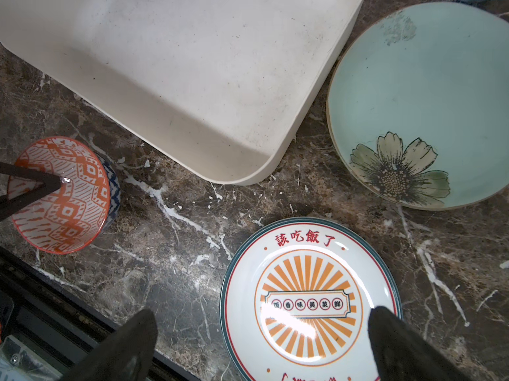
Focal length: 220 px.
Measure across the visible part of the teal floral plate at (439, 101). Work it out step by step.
True span ≈ 19.6 cm
Opposite edges: (374, 23), (502, 188)
Span in the image = √((502 - 374)² + (188 - 23)²) = 209 px
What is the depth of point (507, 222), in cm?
21.9
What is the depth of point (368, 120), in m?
0.238
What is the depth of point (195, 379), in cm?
25.8
